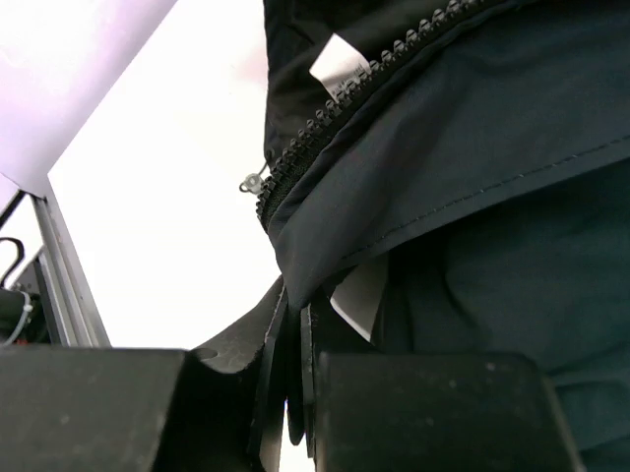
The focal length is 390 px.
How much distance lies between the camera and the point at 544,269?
0.174m

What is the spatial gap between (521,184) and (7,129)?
76.6cm

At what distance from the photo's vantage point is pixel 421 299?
201mm

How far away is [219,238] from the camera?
335 millimetres

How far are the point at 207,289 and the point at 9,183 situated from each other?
0.569m

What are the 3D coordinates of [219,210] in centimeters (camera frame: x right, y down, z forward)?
(-8.7, -2.8, 35.0)

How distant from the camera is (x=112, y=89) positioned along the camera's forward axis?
65.0 cm

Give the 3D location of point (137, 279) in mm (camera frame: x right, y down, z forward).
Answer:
(-176, 37, 379)

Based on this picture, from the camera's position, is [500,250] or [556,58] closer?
[556,58]

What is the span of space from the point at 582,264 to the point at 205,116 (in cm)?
39.1

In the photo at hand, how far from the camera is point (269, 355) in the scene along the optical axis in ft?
0.248

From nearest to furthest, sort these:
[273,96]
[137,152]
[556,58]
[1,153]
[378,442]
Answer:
1. [378,442]
2. [556,58]
3. [273,96]
4. [137,152]
5. [1,153]

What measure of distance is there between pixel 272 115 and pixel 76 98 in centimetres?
53.7

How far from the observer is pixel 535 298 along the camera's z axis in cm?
17.2

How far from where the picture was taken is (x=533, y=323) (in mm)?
170

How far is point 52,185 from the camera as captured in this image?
24.61 inches

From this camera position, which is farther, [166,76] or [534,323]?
[166,76]

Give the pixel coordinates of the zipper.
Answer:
(335, 128)
